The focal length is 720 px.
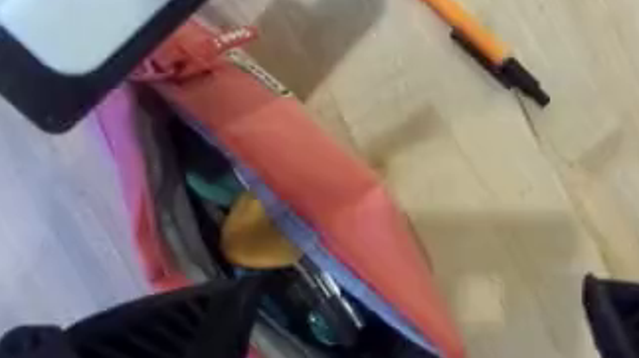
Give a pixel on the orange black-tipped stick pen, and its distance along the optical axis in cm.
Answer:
(446, 6), 38.6 cm

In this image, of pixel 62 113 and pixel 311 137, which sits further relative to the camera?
pixel 311 137

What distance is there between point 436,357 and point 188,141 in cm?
15.5

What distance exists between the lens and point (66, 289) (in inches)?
15.45

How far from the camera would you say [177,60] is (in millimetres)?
297

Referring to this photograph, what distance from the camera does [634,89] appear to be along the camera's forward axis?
39.1 cm

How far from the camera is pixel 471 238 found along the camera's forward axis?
39.1 centimetres

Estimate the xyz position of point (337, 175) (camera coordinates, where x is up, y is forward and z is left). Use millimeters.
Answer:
(2, 334, -9)

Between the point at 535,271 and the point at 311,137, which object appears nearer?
the point at 311,137

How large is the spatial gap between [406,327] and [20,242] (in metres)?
0.21

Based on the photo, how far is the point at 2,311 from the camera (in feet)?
1.29

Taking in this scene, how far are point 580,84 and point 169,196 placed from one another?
228 mm

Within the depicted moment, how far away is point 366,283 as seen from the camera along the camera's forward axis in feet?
1.02

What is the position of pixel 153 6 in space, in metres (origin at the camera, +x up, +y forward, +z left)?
(0.043, 0.193, 0.041)

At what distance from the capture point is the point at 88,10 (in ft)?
0.61

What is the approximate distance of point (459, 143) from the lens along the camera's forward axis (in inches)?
15.41

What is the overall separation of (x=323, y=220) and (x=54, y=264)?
0.513ft

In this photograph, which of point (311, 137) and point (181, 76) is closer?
point (181, 76)
